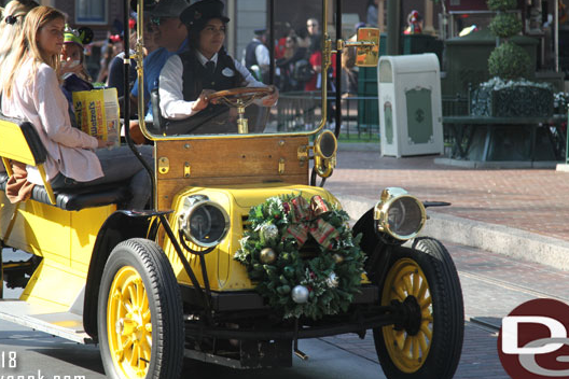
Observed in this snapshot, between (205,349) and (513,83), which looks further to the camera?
(513,83)

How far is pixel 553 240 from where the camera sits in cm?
1322

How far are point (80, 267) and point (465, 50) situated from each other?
19638mm

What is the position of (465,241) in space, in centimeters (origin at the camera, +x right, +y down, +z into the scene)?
(140, 40, 1437)

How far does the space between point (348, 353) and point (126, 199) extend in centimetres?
151

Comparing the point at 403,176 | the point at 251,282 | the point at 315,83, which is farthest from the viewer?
the point at 403,176

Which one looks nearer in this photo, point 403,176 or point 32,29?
point 32,29

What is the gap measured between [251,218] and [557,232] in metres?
6.76

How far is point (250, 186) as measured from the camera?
8.17 meters

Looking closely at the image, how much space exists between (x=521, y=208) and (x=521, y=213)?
54 centimetres

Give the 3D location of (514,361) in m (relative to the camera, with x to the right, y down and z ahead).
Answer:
(1.09, 0.81, 8.77)

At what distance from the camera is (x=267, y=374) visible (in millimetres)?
8552

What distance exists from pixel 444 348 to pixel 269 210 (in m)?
0.91

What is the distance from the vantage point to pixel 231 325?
7770mm

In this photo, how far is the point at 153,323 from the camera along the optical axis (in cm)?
702

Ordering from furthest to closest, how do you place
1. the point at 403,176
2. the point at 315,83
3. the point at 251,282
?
the point at 403,176 > the point at 315,83 > the point at 251,282

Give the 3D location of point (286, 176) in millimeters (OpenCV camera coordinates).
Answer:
(7, -62, 8552)

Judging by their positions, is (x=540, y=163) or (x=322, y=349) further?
(x=540, y=163)

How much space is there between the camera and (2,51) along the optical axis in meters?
9.05

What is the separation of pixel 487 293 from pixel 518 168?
10664mm

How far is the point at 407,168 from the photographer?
22.1m

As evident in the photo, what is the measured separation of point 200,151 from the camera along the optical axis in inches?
323

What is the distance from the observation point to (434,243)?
25.7ft
